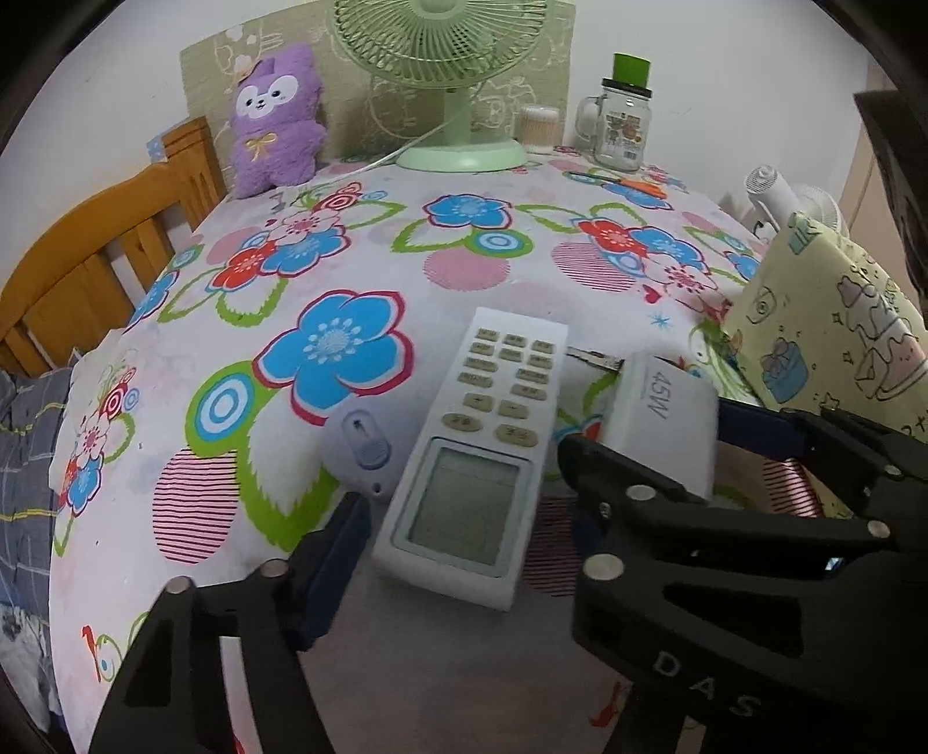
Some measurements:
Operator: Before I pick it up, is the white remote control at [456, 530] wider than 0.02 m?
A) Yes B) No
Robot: A) Yes
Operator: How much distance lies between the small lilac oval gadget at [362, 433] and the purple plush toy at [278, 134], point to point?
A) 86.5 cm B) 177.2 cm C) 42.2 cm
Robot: C) 42.2 cm
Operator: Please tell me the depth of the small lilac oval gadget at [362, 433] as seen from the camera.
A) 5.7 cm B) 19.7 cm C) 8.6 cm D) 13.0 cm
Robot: D) 13.0 cm
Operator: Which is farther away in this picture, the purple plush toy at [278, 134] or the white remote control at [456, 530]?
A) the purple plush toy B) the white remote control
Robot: A) the purple plush toy
